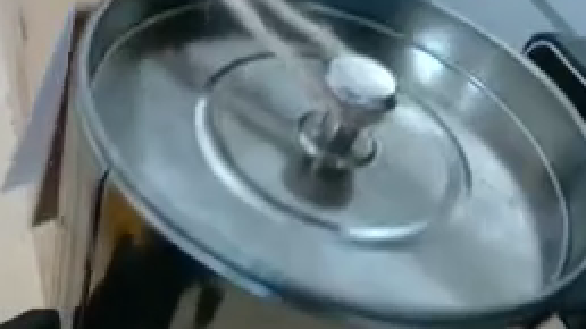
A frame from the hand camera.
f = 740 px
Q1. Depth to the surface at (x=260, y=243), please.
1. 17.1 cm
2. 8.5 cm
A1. 2. 8.5 cm

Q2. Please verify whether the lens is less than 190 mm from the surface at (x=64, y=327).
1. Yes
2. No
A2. 1. Yes

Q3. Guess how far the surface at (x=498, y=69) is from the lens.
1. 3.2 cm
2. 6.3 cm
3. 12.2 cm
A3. 3. 12.2 cm

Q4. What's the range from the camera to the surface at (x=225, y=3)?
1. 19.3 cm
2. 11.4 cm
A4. 2. 11.4 cm

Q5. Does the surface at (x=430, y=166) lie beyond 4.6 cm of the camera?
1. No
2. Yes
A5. 2. Yes

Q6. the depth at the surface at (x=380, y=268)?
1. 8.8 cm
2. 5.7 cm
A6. 1. 8.8 cm

